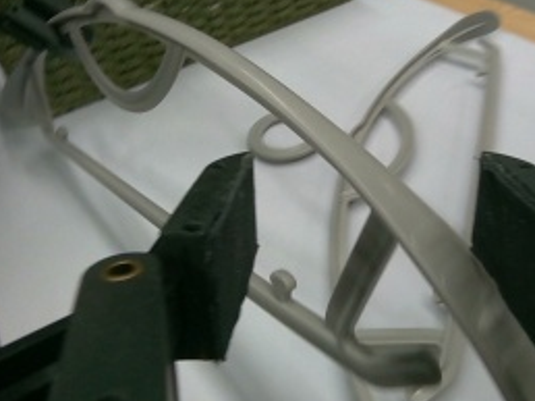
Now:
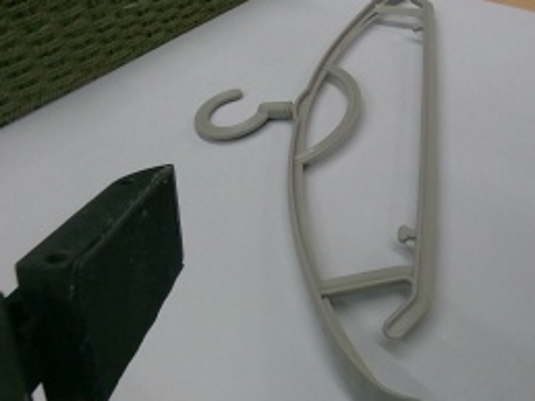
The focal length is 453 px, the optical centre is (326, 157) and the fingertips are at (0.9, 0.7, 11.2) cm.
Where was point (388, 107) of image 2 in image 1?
[441, 151]
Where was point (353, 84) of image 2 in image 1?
[408, 122]
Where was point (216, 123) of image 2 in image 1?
[268, 143]
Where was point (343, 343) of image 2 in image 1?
out of view
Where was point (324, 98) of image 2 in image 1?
[377, 133]
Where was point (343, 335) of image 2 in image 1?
[367, 395]
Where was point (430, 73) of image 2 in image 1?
[488, 124]
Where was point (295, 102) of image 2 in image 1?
[349, 133]
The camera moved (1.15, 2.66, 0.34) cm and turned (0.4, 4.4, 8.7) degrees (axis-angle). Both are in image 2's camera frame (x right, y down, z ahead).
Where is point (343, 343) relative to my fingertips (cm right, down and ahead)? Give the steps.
In image 1: out of view, so can't triangulate
Depth by eye ≈ 20.9 cm
Right of the camera = (x - centre x) * depth / focal length = (343 - 326) * 20.9 / 453 = 0.8 cm
Down from the camera = (y - centre y) * depth / focal length = (343 - 157) * 20.9 / 453 = 8.6 cm
From the fingertips = (right, down, depth) - fingertips = (0.8, 8.6, 20.9) - (0.9, 0.7, 11.2) = (-0.1, 7.9, 9.7) cm
Between the fingers? no
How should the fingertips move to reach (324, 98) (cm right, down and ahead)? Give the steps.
In image 1: (377, 133)
Lens distortion: small
With the camera's turn undone = (377, 133) rotated by (-0.4, -4.4, -8.7) degrees = (338, 132)
Parallax in y = 132 - 98 = 34 px
Pixels from centre = 132 - 157 = -25 px
Depth = (focal length * move down - pixels from centre * move ahead) / parallax = (453 * 2.66 - (-25) * 0.34) / 34 = (1204.98 - (-8.5)) / 34 = 1213.48 / 34 = 35.7 cm
Right of the camera = (x - centre x) * depth / focal length = (324 - 326) * 35.7 / 453 = -0.2 cm
Down from the camera = (y - centre y) * depth / focal length = (98 - 157) * 35.7 / 453 = -4.6 cm
From the fingertips = (right, down, depth) - fingertips = (-0.2, -4.6, 35.7) - (0.9, 0.7, 11.2) = (-1.1, -5.3, 24.5) cm
Between the fingers? no
